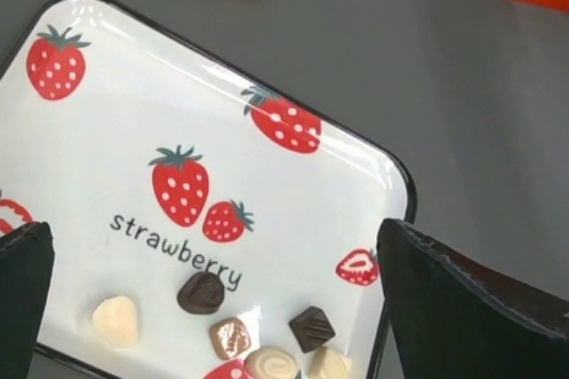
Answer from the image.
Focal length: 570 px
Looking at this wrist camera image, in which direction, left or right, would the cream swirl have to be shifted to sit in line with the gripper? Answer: Left.
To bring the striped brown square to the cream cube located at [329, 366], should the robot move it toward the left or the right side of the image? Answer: Right.
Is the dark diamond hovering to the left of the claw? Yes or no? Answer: No.
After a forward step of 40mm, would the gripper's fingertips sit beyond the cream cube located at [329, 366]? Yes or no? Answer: No.
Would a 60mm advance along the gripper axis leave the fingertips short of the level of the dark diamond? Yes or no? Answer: Yes.
